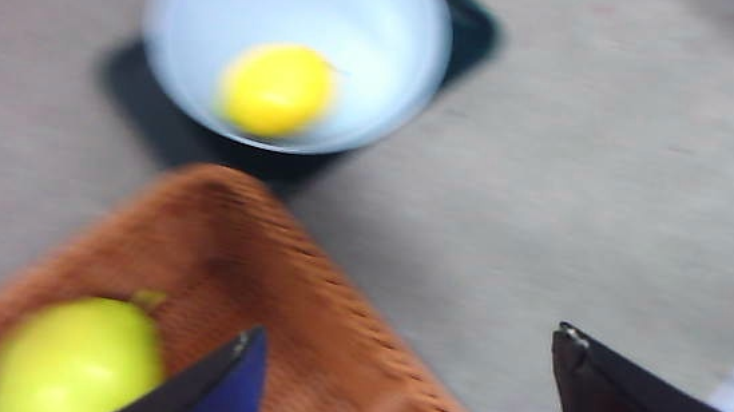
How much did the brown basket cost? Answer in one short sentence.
I can't tell the basket's price from a photo.

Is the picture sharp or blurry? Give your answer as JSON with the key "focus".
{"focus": "blurry"}

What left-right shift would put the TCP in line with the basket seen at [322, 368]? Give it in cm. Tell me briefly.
Close to 5.3 centimetres to the left.

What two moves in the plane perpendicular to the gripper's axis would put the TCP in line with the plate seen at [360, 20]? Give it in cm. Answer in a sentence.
Slide 4.0 centimetres to the left and 5.3 centimetres up.

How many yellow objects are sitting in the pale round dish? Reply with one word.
One

